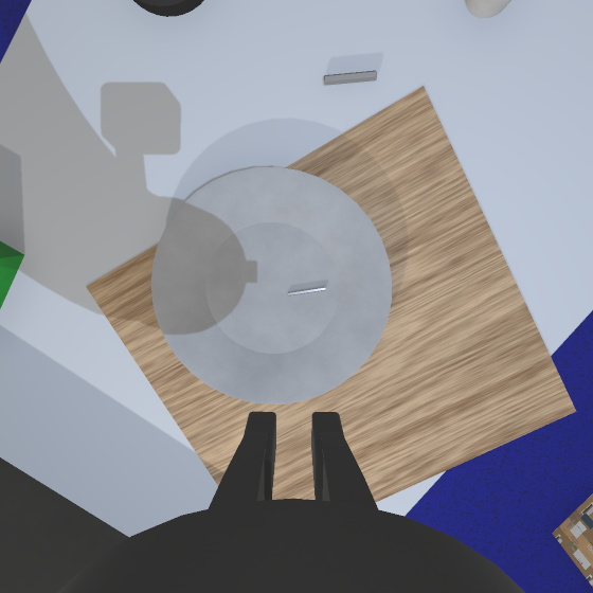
i need the depth for the plate at pixel (x=250, y=279)
Roughly is fine.

15 inches

i need the depth for the surface at (x=217, y=323)
Roughly is fine.

16 inches

i need the depth for the surface at (x=226, y=281)
Roughly is fine.

15 inches

